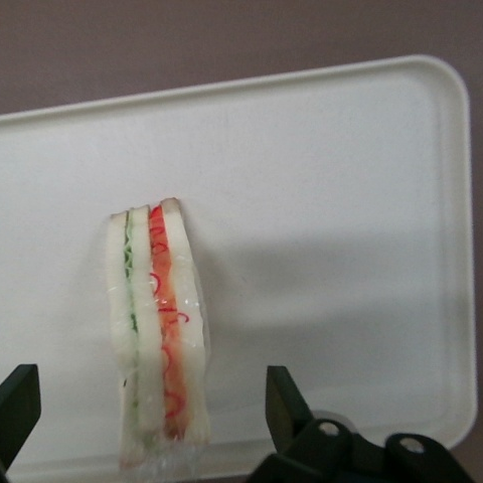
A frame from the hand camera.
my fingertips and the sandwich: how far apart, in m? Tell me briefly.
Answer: Looks like 0.037 m.
